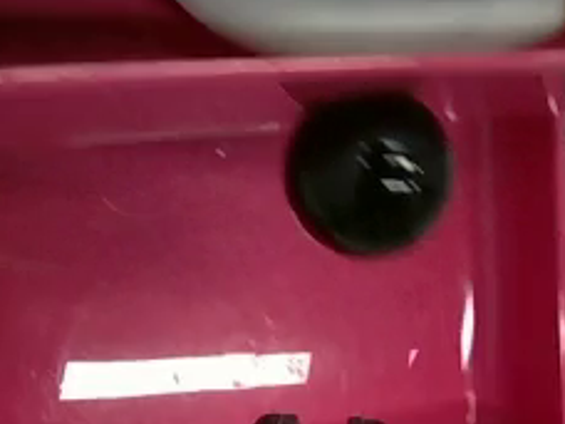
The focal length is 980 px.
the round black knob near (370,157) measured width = 2.9 centimeters
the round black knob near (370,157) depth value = 16.5 centimeters
